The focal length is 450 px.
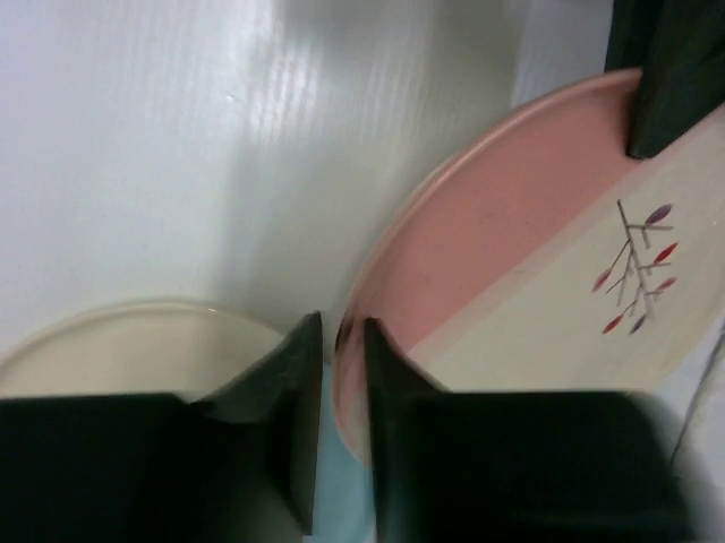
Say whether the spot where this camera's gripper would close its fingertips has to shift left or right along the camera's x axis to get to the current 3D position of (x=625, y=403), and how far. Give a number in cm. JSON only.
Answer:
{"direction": "right", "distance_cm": 2.8}

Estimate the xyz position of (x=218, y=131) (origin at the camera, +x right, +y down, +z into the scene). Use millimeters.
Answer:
(-64, -60, 190)

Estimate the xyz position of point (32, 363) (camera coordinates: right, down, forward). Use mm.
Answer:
(-154, 42, 202)

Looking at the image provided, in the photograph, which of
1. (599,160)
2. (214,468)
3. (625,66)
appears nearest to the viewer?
(214,468)

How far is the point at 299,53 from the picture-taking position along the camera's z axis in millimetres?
187

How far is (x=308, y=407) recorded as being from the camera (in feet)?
0.319

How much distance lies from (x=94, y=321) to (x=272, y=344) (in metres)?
0.081

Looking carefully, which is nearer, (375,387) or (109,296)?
(375,387)

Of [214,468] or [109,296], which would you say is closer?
[214,468]

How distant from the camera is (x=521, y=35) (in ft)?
0.651

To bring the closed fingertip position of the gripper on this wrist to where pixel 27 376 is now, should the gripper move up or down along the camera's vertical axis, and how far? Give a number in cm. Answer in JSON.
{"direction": "down", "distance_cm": 3.0}

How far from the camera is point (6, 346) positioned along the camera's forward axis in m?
0.199

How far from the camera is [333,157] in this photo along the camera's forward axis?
0.200 metres

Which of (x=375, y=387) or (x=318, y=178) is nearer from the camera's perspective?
(x=375, y=387)

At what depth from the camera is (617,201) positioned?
0.187 m

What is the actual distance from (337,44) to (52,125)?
0.122m

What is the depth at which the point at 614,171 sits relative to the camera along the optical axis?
0.175 meters

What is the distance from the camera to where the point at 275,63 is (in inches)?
7.35

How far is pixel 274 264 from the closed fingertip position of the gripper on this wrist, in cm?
7.3

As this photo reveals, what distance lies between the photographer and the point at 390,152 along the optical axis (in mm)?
203

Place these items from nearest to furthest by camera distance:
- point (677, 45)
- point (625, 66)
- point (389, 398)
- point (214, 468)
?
point (214, 468), point (389, 398), point (677, 45), point (625, 66)

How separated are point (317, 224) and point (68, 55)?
11.9cm

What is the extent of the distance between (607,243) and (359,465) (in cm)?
16.8

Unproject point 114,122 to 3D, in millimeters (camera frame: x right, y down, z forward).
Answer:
(-105, -62, 183)

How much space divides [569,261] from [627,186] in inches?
1.57

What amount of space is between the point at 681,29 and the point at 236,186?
0.539 ft

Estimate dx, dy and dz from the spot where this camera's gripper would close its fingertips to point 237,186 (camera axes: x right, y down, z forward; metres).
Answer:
(-0.051, -0.057, 0.048)
